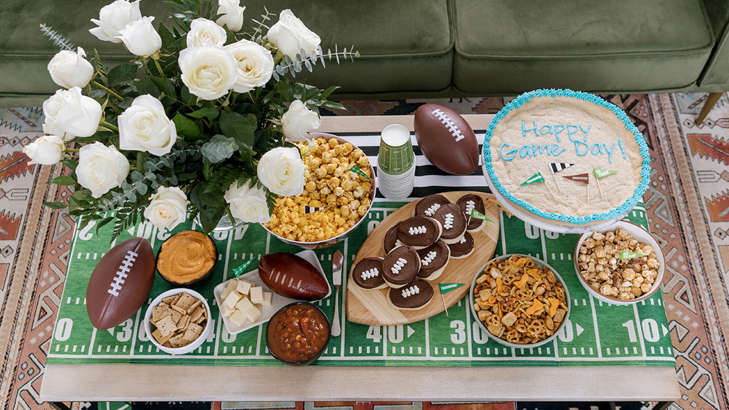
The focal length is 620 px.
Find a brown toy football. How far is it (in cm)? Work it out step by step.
Pixel: (120, 283)
Edge pixels: (95, 327), (144, 238)
Size in pixels = √((144 − 95)² + (327 − 238)²) = 102 px
Actual size ≈ 18.1 cm
Depth = focal length × actual size ÷ size in pixels = 620 × 18.1 ÷ 102 = 110.0 cm
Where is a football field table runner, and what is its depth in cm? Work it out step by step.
Pixel: (379, 344)
Edge pixels: (64, 300), (663, 313)
Size in pixels = √((663 − 64)² + (313 − 300)²) = 599 px
Actual size ≈ 111.0 cm
Depth = focal length × actual size ÷ size in pixels = 620 × 111.0 ÷ 599 = 114.9 cm
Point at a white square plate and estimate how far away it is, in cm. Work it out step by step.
Pixel: (274, 295)
Edge pixels: (223, 319), (321, 265)
Size in pixels = √((321 − 223)² + (319 − 265)²) = 112 px
Actual size ≈ 20.9 cm
Depth = focal length × actual size ÷ size in pixels = 620 × 20.9 ÷ 112 = 115.7 cm
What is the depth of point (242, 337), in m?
1.148
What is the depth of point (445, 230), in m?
1.142
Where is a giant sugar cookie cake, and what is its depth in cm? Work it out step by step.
Pixel: (566, 157)
Edge pixels: (486, 136), (648, 179)
Size in pixels = √((648 − 486)² + (179 − 136)²) = 168 px
Actual size ≈ 31.1 cm
Depth = focal length × actual size ÷ size in pixels = 620 × 31.1 ÷ 168 = 114.8 cm
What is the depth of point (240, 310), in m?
1.132
